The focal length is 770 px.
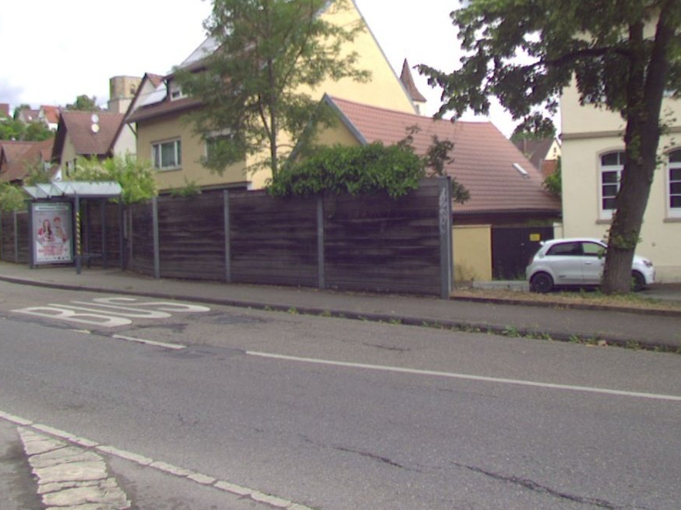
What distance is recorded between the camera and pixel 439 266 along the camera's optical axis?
13.4 meters

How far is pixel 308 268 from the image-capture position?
1567 centimetres

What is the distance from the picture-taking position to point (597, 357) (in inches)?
338

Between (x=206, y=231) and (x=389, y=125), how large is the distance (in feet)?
48.5

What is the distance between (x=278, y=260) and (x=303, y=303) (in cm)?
291

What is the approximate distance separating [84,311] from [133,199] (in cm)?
726

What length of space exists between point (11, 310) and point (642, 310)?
11730 millimetres

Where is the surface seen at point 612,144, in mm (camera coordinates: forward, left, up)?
(24487, -8558, 3413)

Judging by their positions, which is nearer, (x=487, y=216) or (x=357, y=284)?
(x=357, y=284)

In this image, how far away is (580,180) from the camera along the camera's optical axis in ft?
81.7

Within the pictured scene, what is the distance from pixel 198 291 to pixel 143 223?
205 inches

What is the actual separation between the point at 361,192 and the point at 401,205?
34.9 inches

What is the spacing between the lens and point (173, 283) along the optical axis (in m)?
18.5

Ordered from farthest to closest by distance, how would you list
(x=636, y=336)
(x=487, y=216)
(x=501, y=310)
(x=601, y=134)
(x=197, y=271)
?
(x=487, y=216), (x=601, y=134), (x=197, y=271), (x=501, y=310), (x=636, y=336)

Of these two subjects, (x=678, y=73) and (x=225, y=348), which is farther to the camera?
(x=678, y=73)

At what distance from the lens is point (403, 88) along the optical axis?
40.7 metres

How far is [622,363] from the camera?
8.23m

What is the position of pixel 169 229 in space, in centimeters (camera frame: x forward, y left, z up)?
(1912, 429, 62)

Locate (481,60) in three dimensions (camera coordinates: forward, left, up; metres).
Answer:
(14.96, -2.73, 3.70)

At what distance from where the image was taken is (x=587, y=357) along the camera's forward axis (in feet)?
28.5

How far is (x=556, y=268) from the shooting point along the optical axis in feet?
74.9

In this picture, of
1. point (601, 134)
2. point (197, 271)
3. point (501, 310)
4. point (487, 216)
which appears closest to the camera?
point (501, 310)

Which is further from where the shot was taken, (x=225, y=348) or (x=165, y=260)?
(x=165, y=260)
